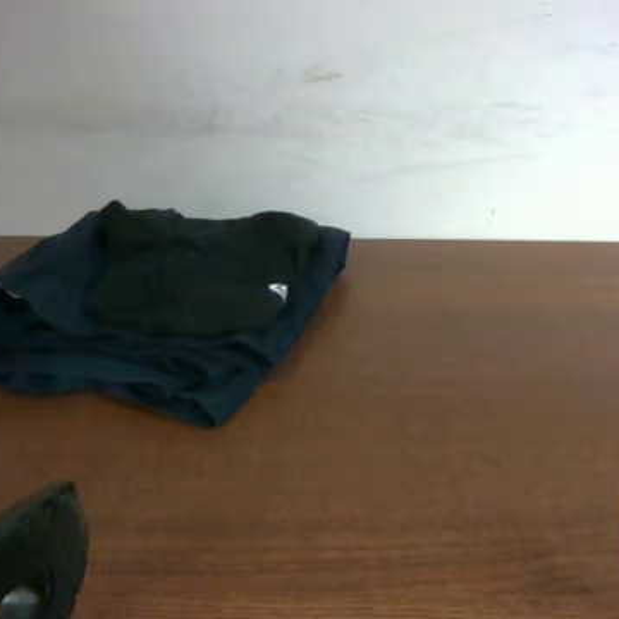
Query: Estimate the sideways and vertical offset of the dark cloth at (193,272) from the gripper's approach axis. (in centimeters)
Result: 13.1 centimeters to the left, 9.2 centimeters down
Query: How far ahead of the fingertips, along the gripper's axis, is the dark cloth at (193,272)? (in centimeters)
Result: about 33.1 centimeters
